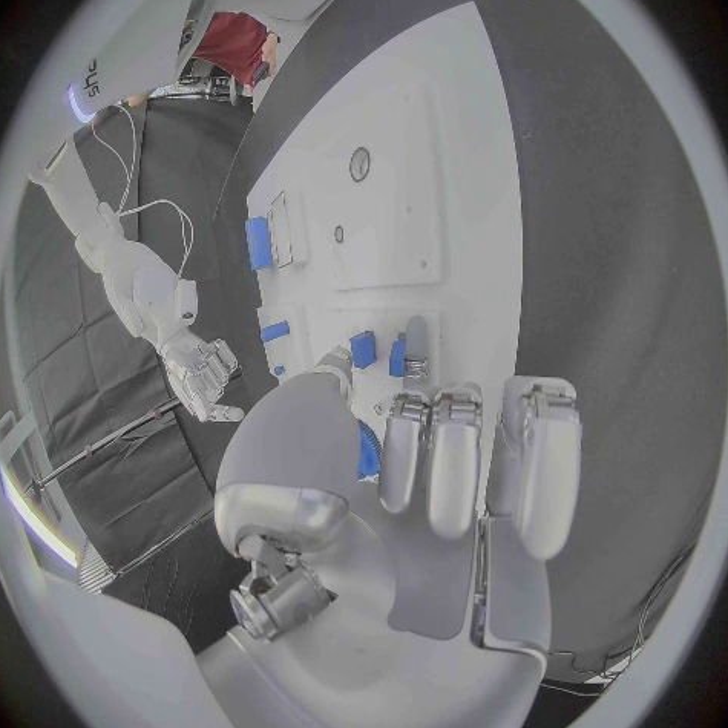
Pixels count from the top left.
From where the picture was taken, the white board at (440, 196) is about 108mm away.
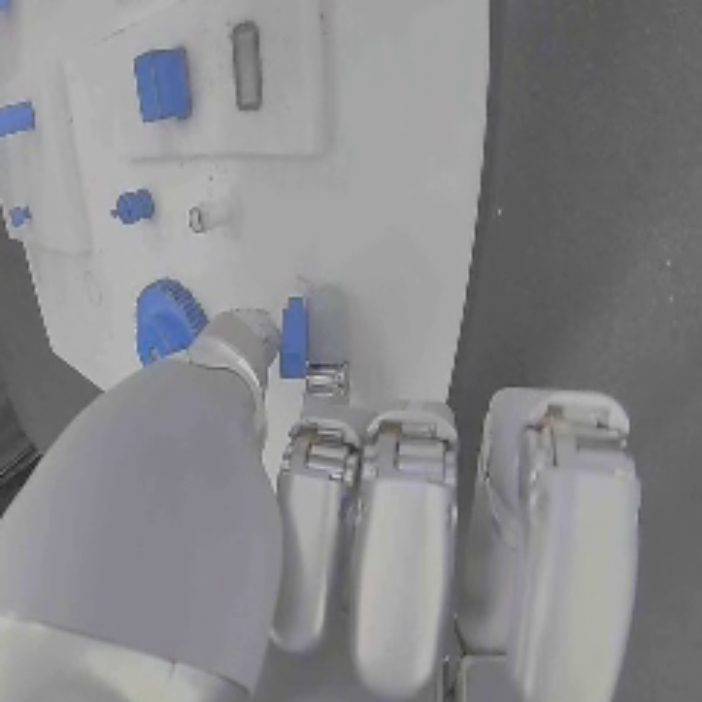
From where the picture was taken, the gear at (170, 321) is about 181mm away.
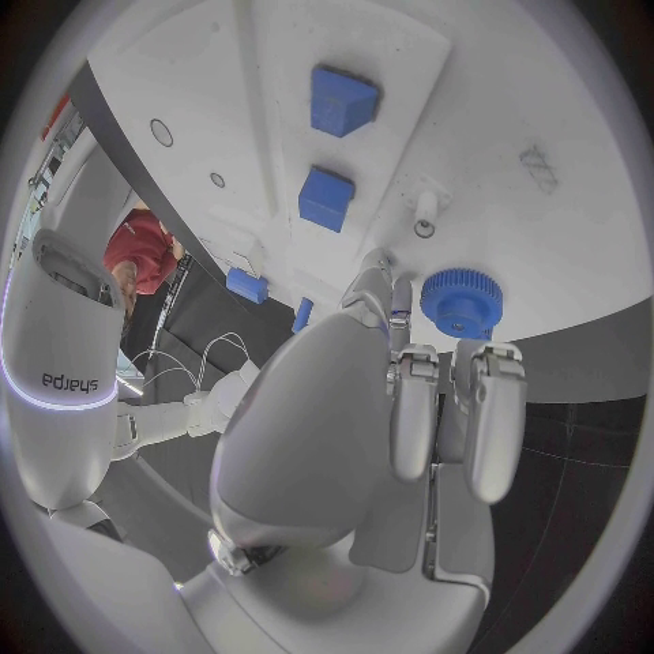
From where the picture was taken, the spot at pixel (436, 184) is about 64mm away.
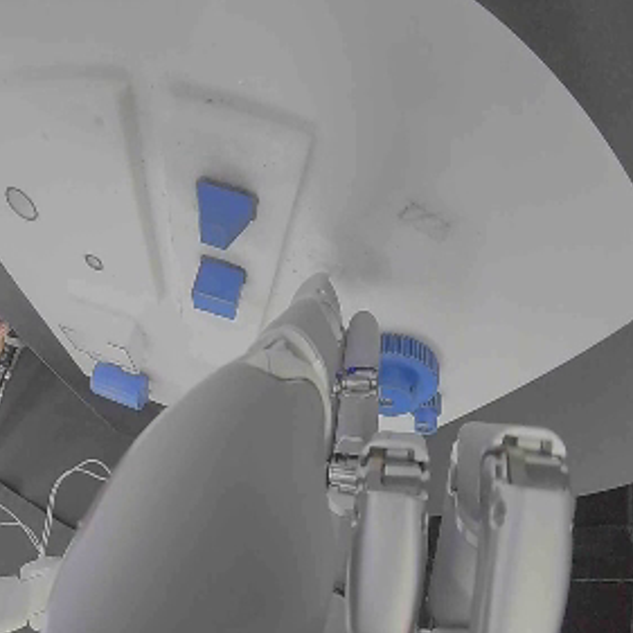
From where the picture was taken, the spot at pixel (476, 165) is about 99mm away.
